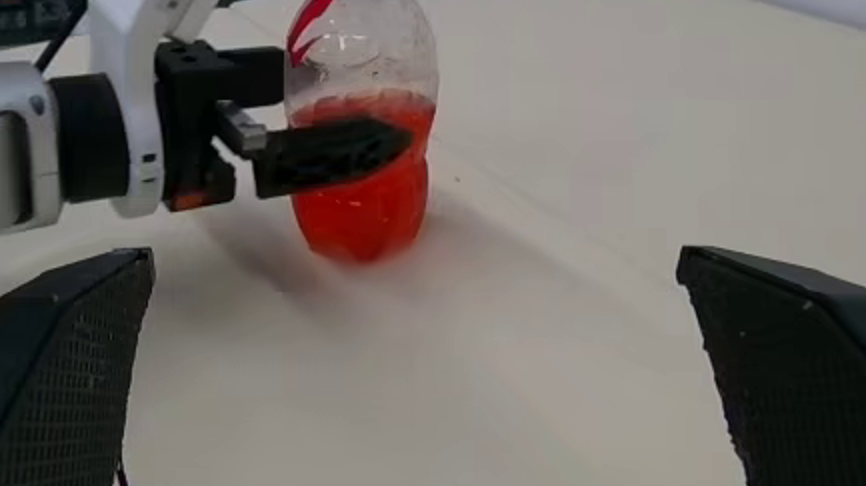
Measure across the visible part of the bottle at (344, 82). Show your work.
Physical size ≈ 6.2 cm
Edge pixels: (287, 82), (437, 82)
Size in pixels = 437 - 287 = 150 px
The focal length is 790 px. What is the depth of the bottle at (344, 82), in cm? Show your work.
Depth = focal length * physical size / size in pixels = 790 * 6.2 / 150 = 32.7 cm
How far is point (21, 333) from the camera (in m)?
0.072
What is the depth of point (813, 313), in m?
0.075
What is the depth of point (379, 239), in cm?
36.9
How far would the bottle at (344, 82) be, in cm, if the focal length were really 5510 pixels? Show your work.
Depth = focal length * physical size / size in pixels = 5510 * 6.2 / 150 = 227.7 cm
